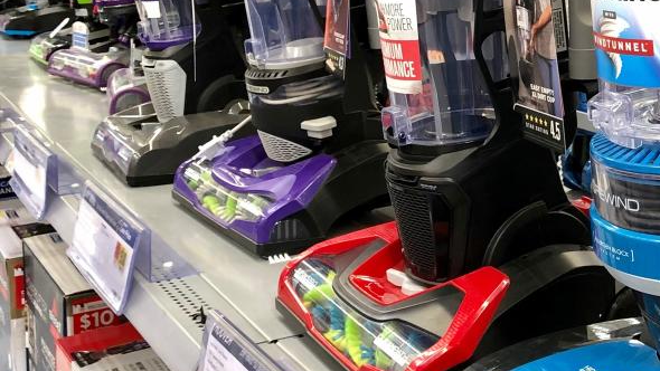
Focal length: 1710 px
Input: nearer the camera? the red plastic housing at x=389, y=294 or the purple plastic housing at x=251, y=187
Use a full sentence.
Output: Between the purple plastic housing at x=251, y=187 and the red plastic housing at x=389, y=294, the nearer to the camera turns out to be the red plastic housing.
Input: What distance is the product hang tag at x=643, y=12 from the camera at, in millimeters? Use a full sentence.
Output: The range from the camera to the product hang tag at x=643, y=12 is 1756 mm.
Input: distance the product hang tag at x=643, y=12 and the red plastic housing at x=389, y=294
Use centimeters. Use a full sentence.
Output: Going straight from the product hang tag at x=643, y=12 to the red plastic housing at x=389, y=294 covers 63.7 cm.
